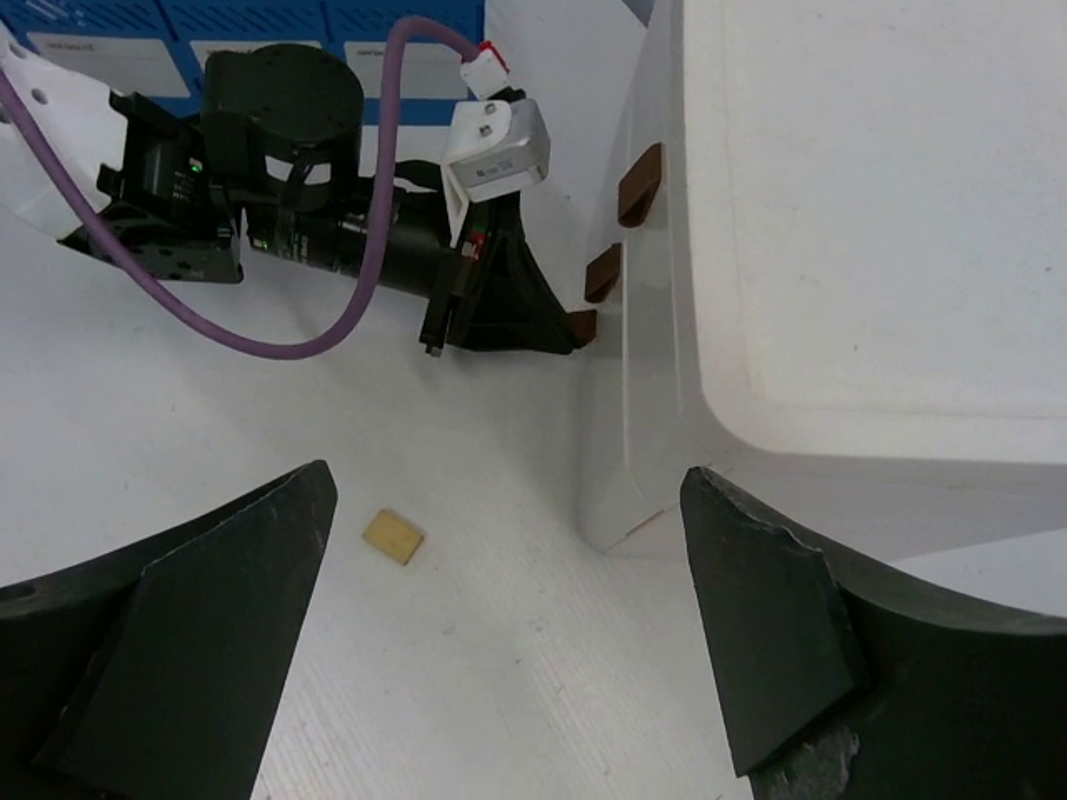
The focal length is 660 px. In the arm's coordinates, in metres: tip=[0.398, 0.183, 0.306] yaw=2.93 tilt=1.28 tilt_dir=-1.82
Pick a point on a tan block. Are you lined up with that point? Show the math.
Tan block: pixel (395, 537)
Where the gripper would land if it went straight down: (472, 608)
Gap right in the picture ≈ -0.050 m
Gap up in the picture ≈ 0.040 m
Picture right, in the arm's axes = (cos(yaw), sin(yaw)) = (cos(2.93), sin(2.93)) = (-0.978, 0.210)
Picture up, in the arm's axes = (-sin(yaw), cos(yaw)) = (-0.210, -0.978)
Move = gap right * picture right + gap up * picture up = -0.050 * (-0.978, 0.210) + 0.040 * (-0.210, -0.978) = (0.041, -0.050) m
New position = tip + move = (0.398, 0.183) + (0.041, -0.050) = (0.439, 0.133) m
Length of the move = sqrt(0.041^2 + (-0.050)^2) = 0.065 m
Lined up (within 0.02 m)? 0.065 >= 0.02, so no
